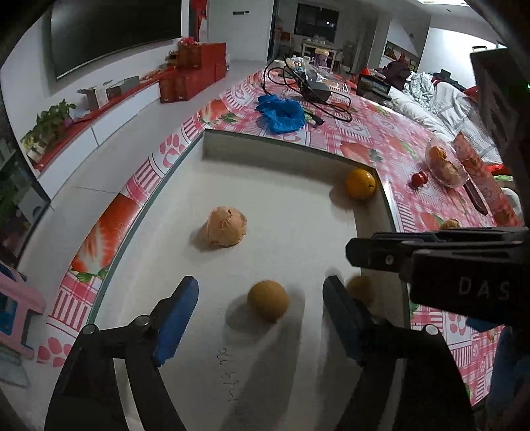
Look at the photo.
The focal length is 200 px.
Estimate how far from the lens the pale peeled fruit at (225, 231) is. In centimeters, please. 15cm.
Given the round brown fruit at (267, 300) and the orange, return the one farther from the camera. The orange.
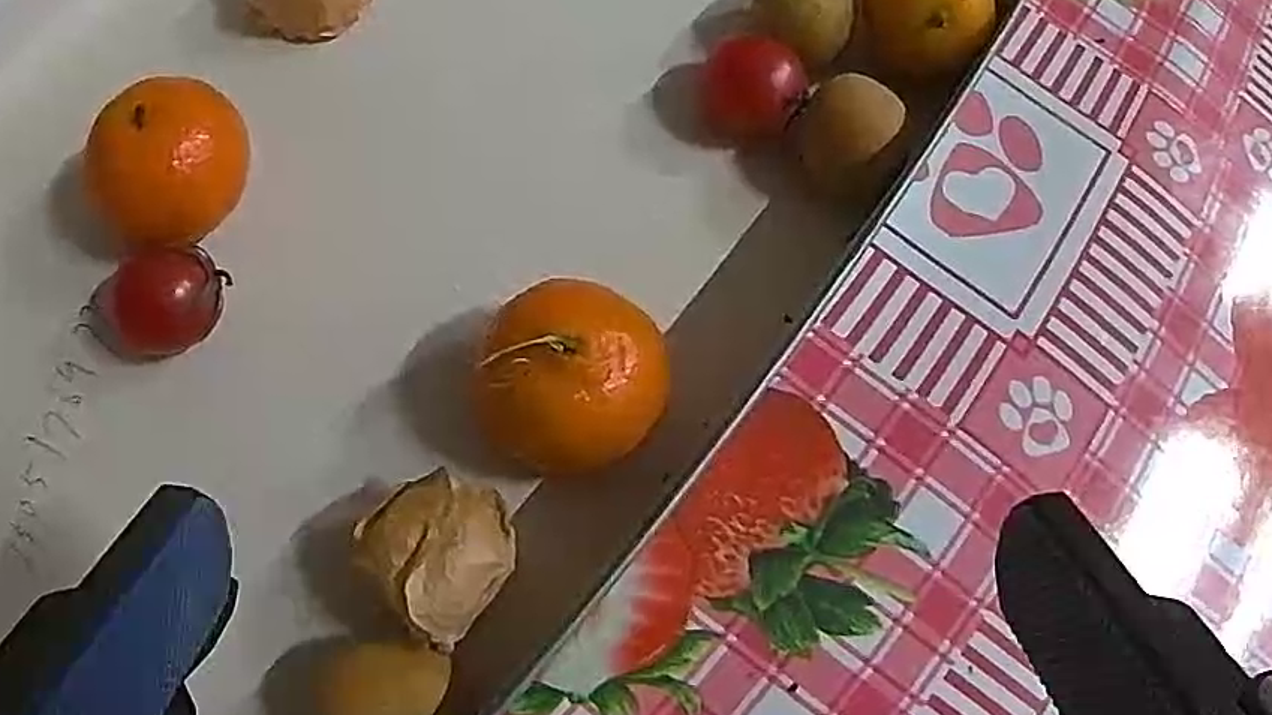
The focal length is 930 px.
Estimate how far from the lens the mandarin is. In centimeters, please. 16cm.
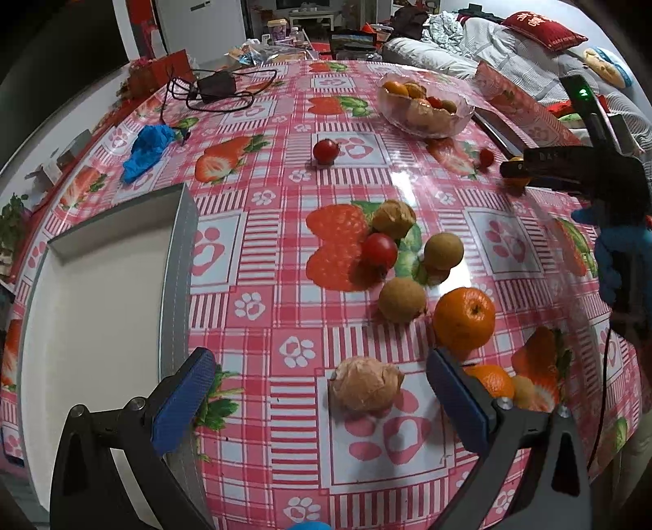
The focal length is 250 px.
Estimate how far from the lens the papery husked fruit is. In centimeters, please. 11cm.
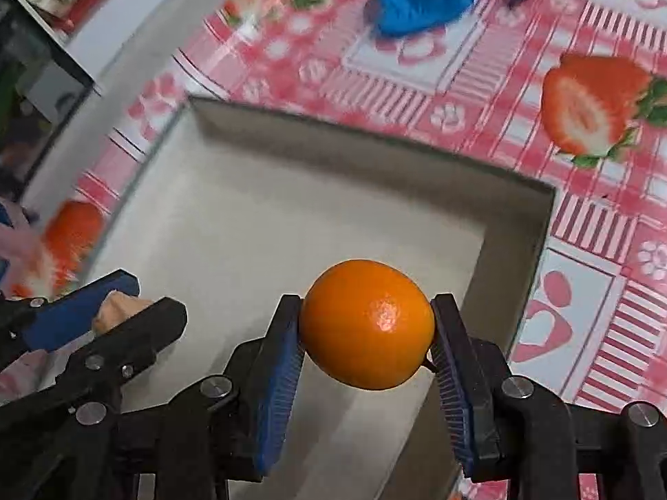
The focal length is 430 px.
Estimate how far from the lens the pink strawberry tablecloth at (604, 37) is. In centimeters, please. 22cm.
